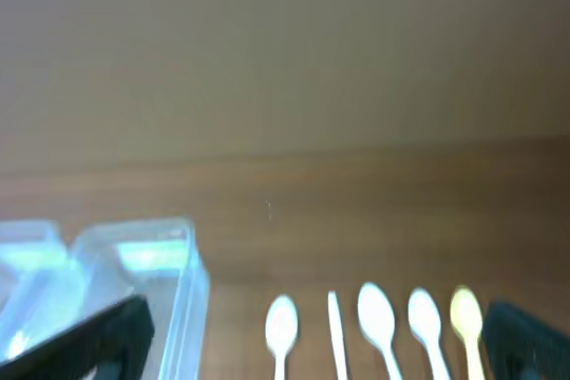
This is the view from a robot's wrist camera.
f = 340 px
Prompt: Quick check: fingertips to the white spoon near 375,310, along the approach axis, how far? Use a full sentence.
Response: Along the tool axis, the white spoon near 375,310 sits beyond the tool tip by 8.8 inches.

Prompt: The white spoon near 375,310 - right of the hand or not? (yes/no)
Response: yes

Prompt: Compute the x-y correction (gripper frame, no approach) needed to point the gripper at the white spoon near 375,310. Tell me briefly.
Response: Shift 2.6 inches to the right and 8.5 inches down.

